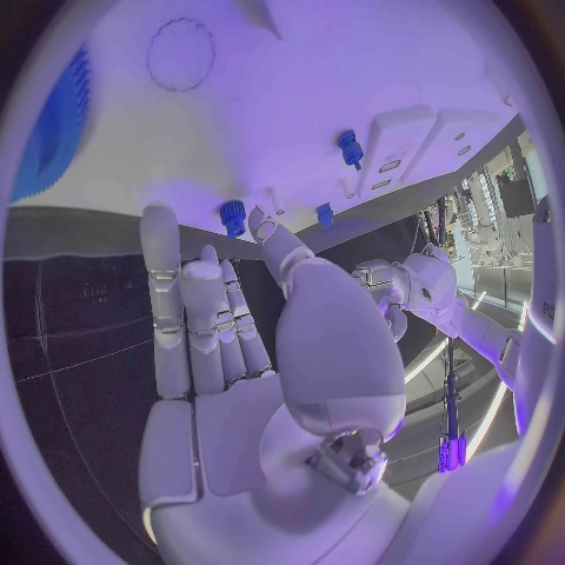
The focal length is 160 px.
Between the surface at (170, 180) and the surface at (338, 167), what's closest to the camera? -> surface at (170, 180)
depth from camera for the surface at (194, 148)
I need it in millimetres. No need to be exact. Just the number. -> 64
Has the surface at (354, 131) got more than 37 millimetres of space between it and the camera? Return a boolean. -> True
I want to know how far the surface at (376, 123) is from the camera. I need it in millimetres. No need to be exact. Just the number. -> 72
From the viewpoint of this shot, is the surface at (203, 205) under 200 millimetres away? Return a boolean. -> True
